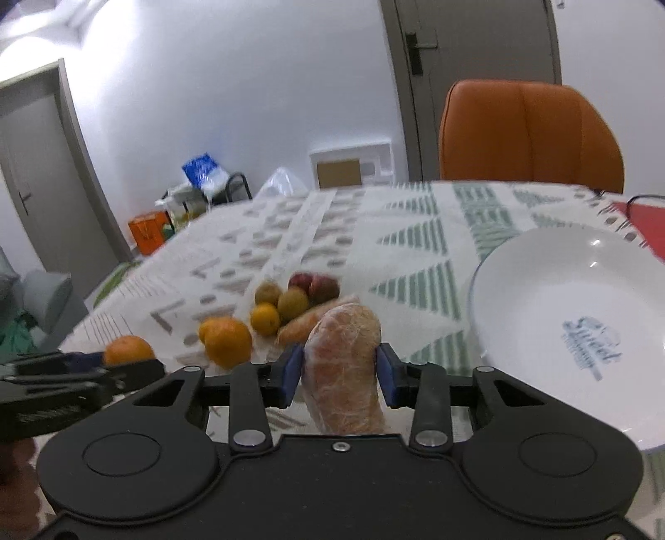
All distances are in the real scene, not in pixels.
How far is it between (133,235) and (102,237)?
1.154 ft

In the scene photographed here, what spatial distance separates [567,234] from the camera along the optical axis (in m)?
0.219

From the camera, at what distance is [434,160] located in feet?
5.050

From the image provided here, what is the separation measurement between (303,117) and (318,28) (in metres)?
0.532

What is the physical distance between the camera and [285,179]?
5.300 feet

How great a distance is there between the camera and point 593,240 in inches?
8.14

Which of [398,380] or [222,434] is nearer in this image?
[398,380]

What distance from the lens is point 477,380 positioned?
3.20 inches

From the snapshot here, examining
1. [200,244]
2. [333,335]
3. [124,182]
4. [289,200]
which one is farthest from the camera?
[124,182]

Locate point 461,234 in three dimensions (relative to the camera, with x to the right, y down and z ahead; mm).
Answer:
(127, -42, 309)

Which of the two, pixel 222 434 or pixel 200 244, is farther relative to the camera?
pixel 200 244

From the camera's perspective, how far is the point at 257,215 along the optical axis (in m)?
0.476

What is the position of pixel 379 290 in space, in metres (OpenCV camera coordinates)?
(0.032, 0.014, 0.264)

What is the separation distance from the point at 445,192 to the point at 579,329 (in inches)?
11.05

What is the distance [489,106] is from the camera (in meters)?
0.555

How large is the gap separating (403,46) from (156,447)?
168.3 cm

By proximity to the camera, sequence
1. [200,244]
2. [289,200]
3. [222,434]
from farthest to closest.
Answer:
[289,200]
[200,244]
[222,434]

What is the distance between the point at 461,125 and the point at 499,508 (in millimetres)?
660

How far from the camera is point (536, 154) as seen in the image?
0.584 m

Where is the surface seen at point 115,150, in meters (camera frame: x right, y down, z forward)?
(-1.882, -1.034, 1.922)

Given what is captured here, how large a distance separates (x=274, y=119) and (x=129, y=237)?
1.812 m

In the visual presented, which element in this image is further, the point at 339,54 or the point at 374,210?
the point at 339,54

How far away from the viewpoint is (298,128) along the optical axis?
161.8 cm
